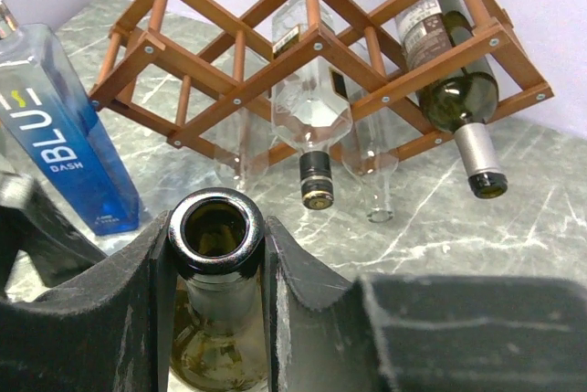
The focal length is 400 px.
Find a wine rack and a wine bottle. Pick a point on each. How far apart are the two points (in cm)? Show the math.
Wine rack: pixel (235, 92), depth ~ 41.5 cm
Wine bottle: pixel (309, 106), depth ~ 39.1 cm
Gap in the image plane ~ 7.6 cm
Depth gap = 41.5 - 39.1 = 2.4 cm
Distance = sqrt(gap in the image plane**2 + depth gap**2) = sqrt(7.6**2 + 2.4**2) = 8.0 cm
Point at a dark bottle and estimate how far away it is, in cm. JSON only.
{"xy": [457, 99], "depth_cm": 39.2}
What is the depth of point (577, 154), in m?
0.536
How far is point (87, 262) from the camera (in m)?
0.229
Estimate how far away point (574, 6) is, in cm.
45.4
